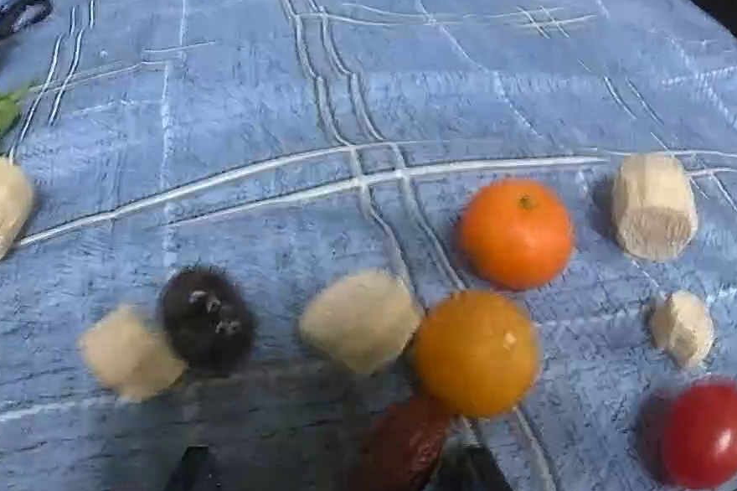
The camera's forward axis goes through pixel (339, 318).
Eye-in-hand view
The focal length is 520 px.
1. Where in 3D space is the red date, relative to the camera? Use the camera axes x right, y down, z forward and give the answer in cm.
[1.4, 2.9, 11.3]
